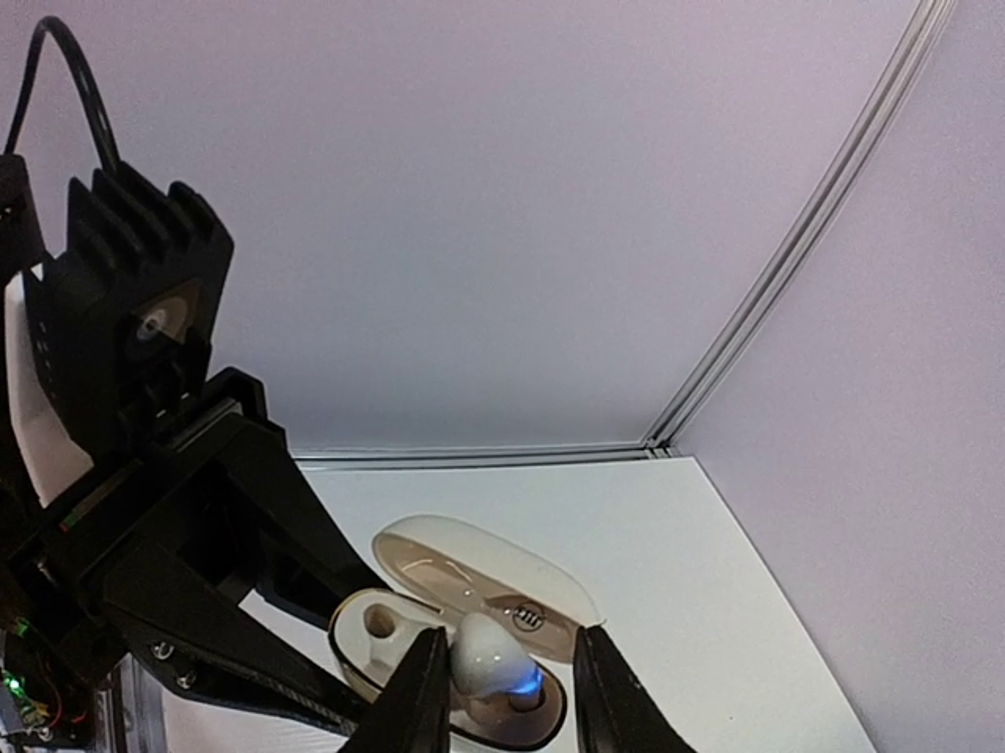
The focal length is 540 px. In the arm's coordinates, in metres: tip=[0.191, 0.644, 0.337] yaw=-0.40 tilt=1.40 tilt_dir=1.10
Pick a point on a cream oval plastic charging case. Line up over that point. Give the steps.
Cream oval plastic charging case: at (459, 571)
Where the gripper would land: (509, 652)
Offset right in the image ≈ -0.010 m
Offset up in the image ≈ 0.019 m
Image right, in the arm's axes = (cos(yaw), sin(yaw)) = (cos(-0.40), sin(-0.40)) = (0.921, -0.389)
Image up, in the arm's axes = (-sin(yaw), cos(yaw)) = (0.389, 0.921)
Move = offset right × image right + offset up × image up = -0.010 × (0.921, -0.389) + 0.019 × (0.389, 0.921) = (-0.002, 0.021) m
Target = tip + move = (0.191, 0.644) + (-0.002, 0.021) = (0.189, 0.665) m
Length of the move = √((-0.002)² + 0.021²) = 0.021 m
Lined up before moving (within 0.02 m)? 0.021 ≥ 0.02, so no
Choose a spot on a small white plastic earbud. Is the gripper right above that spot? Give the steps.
Small white plastic earbud: at (490, 665)
Where the gripper would land: (509, 652)
Offset right in the image ≈ -0.003 m
Offset up in the image ≈ -0.002 m
Image right, in the arm's axes = (cos(yaw), sin(yaw)) = (cos(-0.40), sin(-0.40)) = (0.921, -0.389)
Image up, in the arm's axes = (-sin(yaw), cos(yaw)) = (0.389, 0.921)
Move = offset right × image right + offset up × image up = -0.003 × (0.921, -0.389) + (-0.002) × (0.389, 0.921) = (-0.004, -0.001) m
Target = tip + move = (0.191, 0.644) + (-0.004, -0.001) = (0.187, 0.643) m
Length of the move = √((-0.004)² + (-0.001)²) = 0.004 m
Lined up (within 0.02 m)? 0.004 < 0.02, so yes
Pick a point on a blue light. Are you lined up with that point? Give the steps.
Blue light: at (531, 686)
Where the gripper would land: (509, 652)
Offset right in the image ≈ 0.006 m
Offset up in the image ≈ -0.005 m
Image right, in the arm's axes = (cos(yaw), sin(yaw)) = (cos(-0.40), sin(-0.40)) = (0.921, -0.389)
Image up, in the arm's axes = (-sin(yaw), cos(yaw)) = (0.389, 0.921)
Move = offset right × image right + offset up × image up = 0.006 × (0.921, -0.389) + (-0.005) × (0.389, 0.921) = (0.004, -0.007) m
Target = tip + move = (0.191, 0.644) + (0.004, -0.007) = (0.195, 0.637) m
Length of the move = √(0.004² + (-0.007)²) = 0.008 m
Lined up (within 0.02 m)? 0.008 < 0.02, so yes
